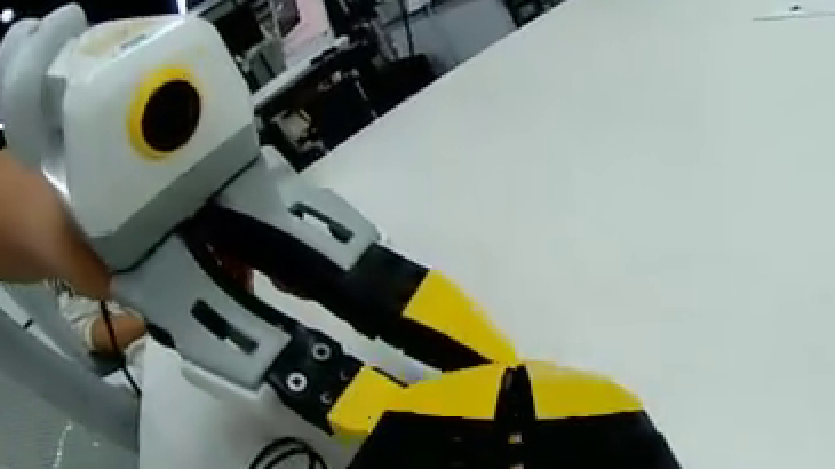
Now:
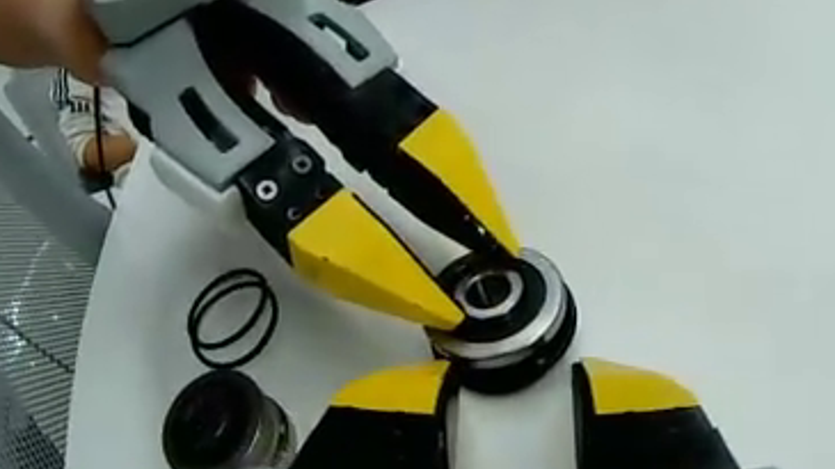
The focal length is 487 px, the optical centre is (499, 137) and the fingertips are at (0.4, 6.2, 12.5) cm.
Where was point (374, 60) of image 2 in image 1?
[358, 239]
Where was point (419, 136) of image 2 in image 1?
[419, 300]
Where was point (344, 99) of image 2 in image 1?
[341, 283]
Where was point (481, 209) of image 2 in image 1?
[489, 351]
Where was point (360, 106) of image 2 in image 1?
[357, 286]
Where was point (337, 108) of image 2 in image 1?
[336, 291]
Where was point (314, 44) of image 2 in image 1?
[300, 235]
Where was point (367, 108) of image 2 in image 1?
[364, 287]
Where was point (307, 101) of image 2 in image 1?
[306, 283]
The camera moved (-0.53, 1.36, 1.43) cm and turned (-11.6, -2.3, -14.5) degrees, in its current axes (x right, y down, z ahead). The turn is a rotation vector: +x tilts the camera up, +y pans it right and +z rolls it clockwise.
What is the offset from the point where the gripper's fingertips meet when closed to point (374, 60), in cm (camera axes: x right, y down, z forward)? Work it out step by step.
Match in image 1: (358, 239)
Lens distortion: too large to triangulate
Depth ≈ 14.8 cm
Right of the camera = (x - centre x) × depth / focal length = (374 - 499) × 14.8 / 487 = -3.8 cm
Down from the camera = (y - centre y) × depth / focal length = (60 - 137) × 14.8 / 487 = -2.3 cm
From the fingertips = (right, down, depth) - fingertips = (-3.8, -2.3, 14.8) - (0.4, 6.2, 12.5) = (-4.2, -8.5, 2.3) cm
Would closing now pinch that exact spot? no
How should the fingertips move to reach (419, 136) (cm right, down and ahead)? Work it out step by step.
Match in image 1: (419, 300)
Lens distortion: too large to triangulate
Depth ≈ 14.1 cm
Right of the camera = (x - centre x) × depth / focal length = (419 - 499) × 14.1 / 487 = -2.3 cm
Down from the camera = (y - centre y) × depth / focal length = (136 - 137) × 14.1 / 487 = 0.0 cm
From the fingertips = (right, down, depth) - fingertips = (-2.3, 0.0, 14.1) - (0.4, 6.2, 12.5) = (-2.7, -6.2, 1.6) cm
Would closing now pinch that exact spot? no
